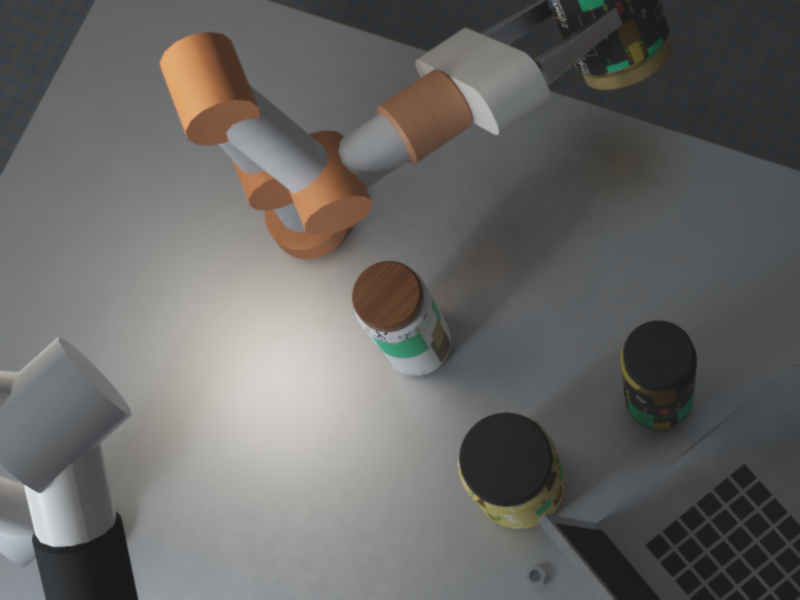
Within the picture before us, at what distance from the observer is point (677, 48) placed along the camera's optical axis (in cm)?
217.0

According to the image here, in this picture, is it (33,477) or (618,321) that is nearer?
(33,477)

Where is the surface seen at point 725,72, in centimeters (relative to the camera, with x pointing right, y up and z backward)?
(52.8, 36.9, -214.1)

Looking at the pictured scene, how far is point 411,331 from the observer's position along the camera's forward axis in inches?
43.53

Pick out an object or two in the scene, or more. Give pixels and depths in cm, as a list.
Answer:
- jar (401, 317): 108.8 cm

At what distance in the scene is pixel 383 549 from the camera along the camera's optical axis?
46.75 inches

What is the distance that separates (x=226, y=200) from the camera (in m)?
1.32

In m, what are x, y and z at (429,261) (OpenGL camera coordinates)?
(0.028, 0.037, -1.263)

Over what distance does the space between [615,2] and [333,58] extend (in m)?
0.36

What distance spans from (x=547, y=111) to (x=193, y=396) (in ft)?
1.45

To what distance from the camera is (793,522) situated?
1117 millimetres

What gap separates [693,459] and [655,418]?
57 millimetres

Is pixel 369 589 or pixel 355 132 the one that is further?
pixel 369 589

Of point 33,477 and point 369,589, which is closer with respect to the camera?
point 33,477

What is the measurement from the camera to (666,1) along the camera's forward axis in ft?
7.22

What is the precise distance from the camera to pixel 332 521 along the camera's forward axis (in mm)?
1204

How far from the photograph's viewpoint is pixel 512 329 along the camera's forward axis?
1.23 m

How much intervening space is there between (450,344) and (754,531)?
316 millimetres
